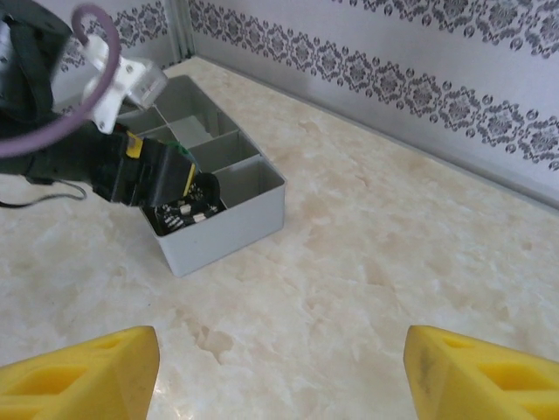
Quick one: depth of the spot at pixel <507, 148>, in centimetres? About 50.5cm
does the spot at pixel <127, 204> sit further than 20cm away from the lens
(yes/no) Yes
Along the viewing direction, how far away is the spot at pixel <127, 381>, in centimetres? About 7.6cm
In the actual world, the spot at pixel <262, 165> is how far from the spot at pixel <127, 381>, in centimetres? About 37.2cm
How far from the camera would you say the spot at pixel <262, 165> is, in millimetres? About 435mm
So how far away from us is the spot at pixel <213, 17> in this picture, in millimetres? About 736mm
